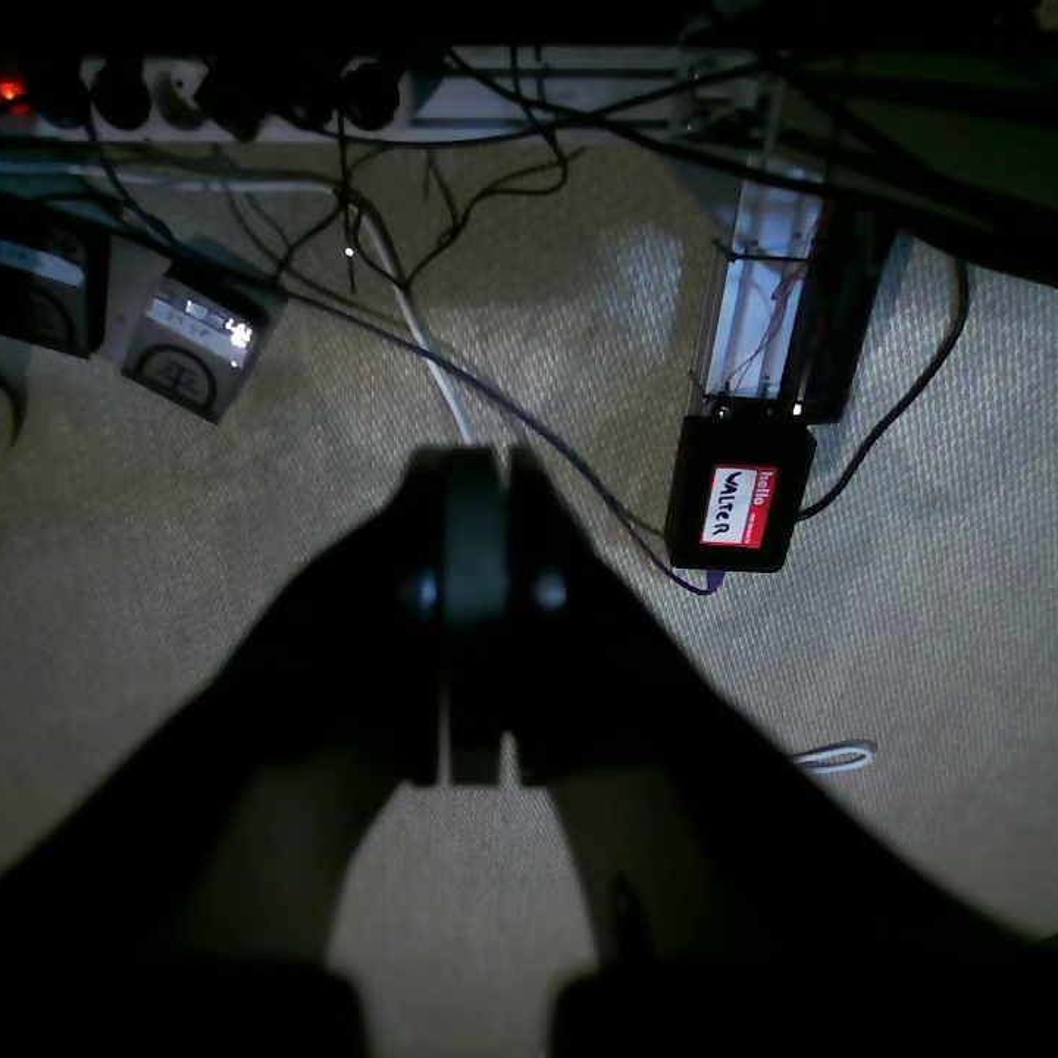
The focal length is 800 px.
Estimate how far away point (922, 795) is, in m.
0.91
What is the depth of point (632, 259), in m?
0.65
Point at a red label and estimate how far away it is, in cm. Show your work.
Position in the image: (744, 501)
Edge pixels: (731, 545), (747, 466)
Size in pixels = √((747 - 731)² + (545 - 466)²) = 81 px
Real size ≈ 6.8 cm
Depth = focal length · real size / size in pixels = 800 · 6.8 / 81 = 67.2 cm
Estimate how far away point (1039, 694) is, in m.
0.83
